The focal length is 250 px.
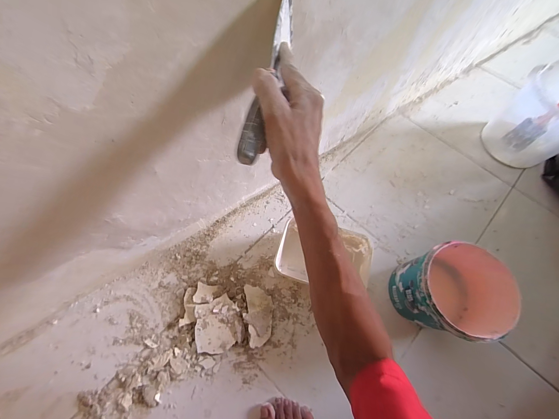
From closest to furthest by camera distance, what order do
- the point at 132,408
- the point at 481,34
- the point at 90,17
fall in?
1. the point at 90,17
2. the point at 132,408
3. the point at 481,34

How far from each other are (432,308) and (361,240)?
183 mm

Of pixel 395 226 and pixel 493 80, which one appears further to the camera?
pixel 493 80

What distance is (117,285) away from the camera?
55.9 centimetres

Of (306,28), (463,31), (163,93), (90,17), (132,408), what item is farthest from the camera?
(463,31)

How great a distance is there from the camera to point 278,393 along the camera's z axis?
48.9cm

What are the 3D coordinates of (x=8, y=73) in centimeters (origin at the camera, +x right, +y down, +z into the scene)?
(-21.2, -10.6, 19.2)

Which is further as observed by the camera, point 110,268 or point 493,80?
point 493,80

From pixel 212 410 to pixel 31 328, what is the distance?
419 millimetres

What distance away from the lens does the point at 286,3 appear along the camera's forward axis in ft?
0.87

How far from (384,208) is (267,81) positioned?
522mm

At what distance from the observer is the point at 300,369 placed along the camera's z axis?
50.2cm

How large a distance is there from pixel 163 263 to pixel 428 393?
63.6cm

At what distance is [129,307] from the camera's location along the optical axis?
1.782 ft

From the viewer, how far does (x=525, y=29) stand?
970 mm

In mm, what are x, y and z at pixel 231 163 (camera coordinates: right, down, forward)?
(-91, -87, 466)

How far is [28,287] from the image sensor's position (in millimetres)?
407

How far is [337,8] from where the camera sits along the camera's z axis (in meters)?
0.33

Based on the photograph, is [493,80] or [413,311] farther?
[493,80]

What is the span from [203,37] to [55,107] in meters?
0.16

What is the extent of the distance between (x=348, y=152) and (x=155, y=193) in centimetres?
53.1

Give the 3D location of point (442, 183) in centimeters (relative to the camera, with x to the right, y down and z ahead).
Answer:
(46.0, -7.5, 69.4)

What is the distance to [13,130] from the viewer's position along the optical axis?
0.732 feet
